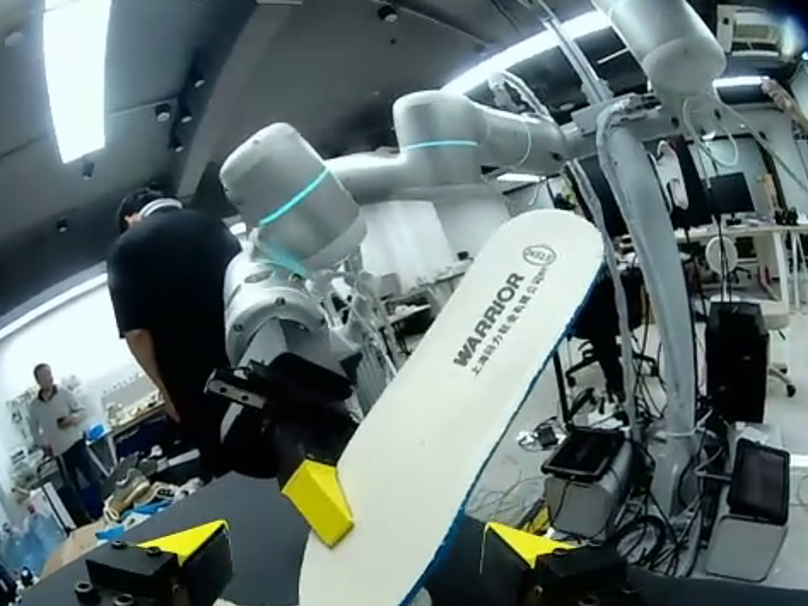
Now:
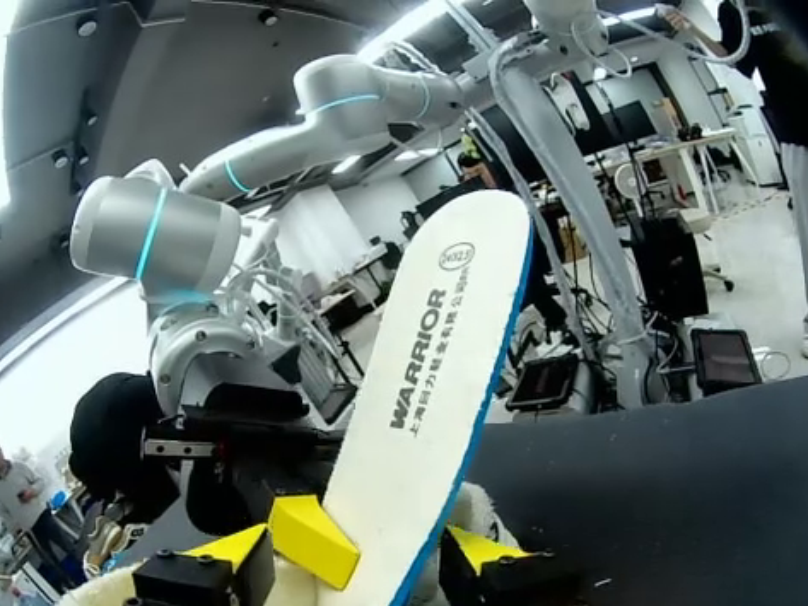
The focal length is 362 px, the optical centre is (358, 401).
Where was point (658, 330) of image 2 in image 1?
[708, 429]
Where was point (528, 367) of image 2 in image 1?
[575, 432]
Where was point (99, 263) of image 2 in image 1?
moved
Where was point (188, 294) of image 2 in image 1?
moved
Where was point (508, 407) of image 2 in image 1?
[544, 468]
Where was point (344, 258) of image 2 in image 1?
[428, 267]
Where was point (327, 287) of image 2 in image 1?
[406, 291]
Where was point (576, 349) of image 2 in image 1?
[625, 426]
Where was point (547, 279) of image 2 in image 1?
[616, 338]
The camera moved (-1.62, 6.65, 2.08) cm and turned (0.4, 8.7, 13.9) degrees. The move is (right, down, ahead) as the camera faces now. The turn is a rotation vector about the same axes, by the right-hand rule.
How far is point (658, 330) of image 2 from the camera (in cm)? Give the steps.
Same point in image 1: (708, 429)
Lens distortion: too large to triangulate
Estimated depth ≈ 78.7 cm
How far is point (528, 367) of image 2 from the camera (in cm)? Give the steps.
Same point in image 1: (575, 432)
Lens distortion: too large to triangulate
Estimated depth ≈ 108.6 cm
